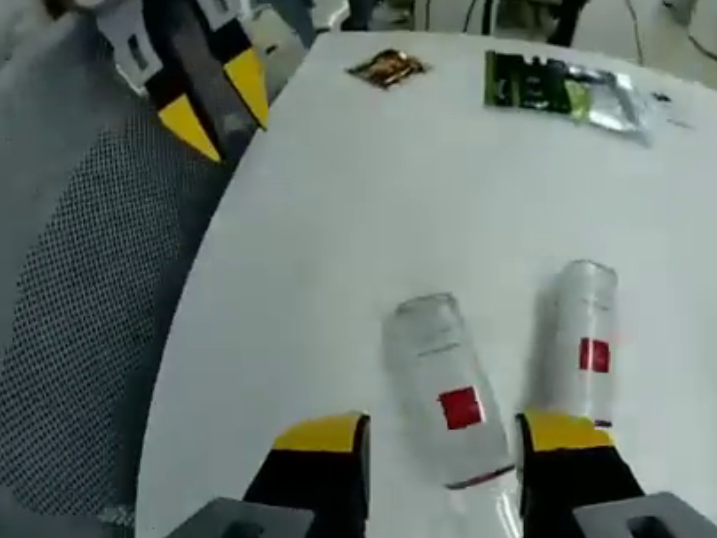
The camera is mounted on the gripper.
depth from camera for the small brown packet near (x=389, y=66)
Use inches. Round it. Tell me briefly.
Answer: Looks like 13 in.
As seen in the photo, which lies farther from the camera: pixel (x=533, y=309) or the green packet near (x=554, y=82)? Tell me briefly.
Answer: The more distant is the green packet near (x=554, y=82).
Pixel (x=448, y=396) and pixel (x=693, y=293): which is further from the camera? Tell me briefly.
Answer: The farther one is pixel (x=693, y=293).
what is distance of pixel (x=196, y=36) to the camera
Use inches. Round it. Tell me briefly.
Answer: Maybe 8 in.
